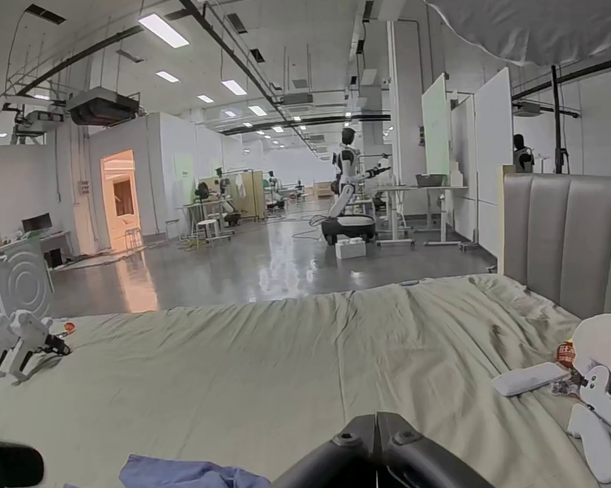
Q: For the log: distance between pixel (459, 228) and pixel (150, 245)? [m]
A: about 6.06 meters
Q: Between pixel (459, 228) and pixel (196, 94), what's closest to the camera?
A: pixel (459, 228)
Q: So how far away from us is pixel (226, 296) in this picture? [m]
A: about 2.84 meters
